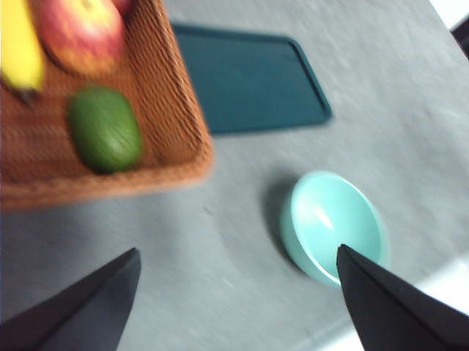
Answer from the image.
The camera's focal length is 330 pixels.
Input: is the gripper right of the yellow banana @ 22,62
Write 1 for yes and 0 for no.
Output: 1
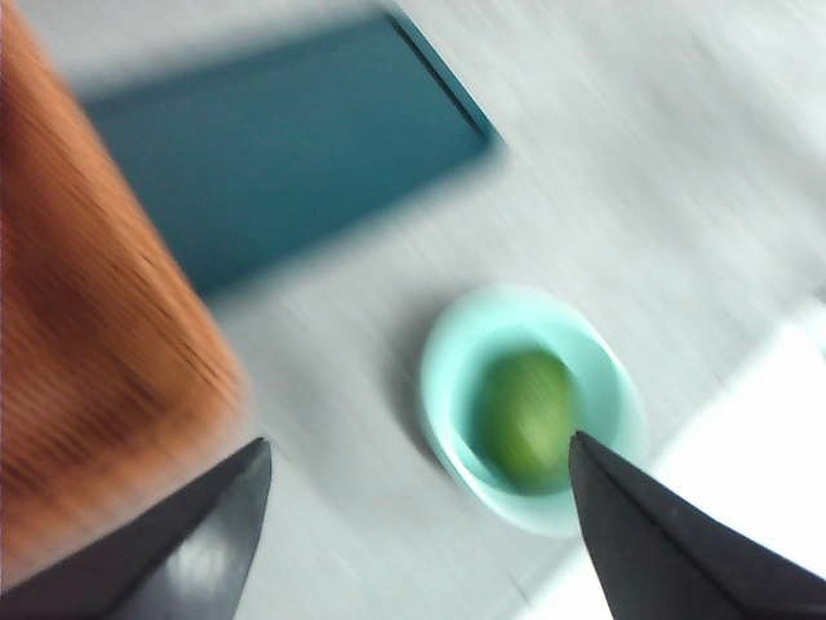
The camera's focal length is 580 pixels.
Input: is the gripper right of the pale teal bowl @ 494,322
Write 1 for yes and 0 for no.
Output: 0
